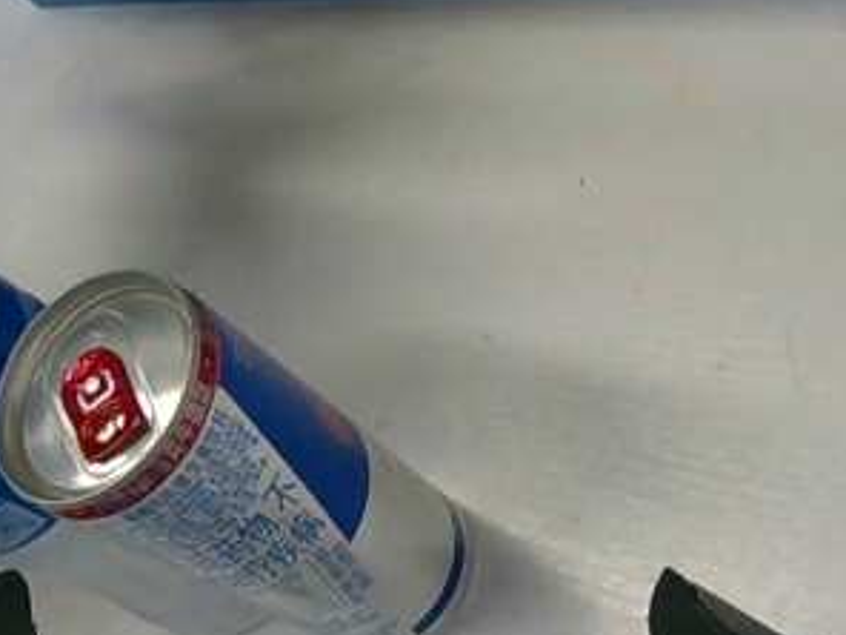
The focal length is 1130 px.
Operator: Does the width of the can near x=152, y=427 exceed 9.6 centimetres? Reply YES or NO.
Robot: NO
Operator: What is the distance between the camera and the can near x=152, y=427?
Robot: 212 millimetres
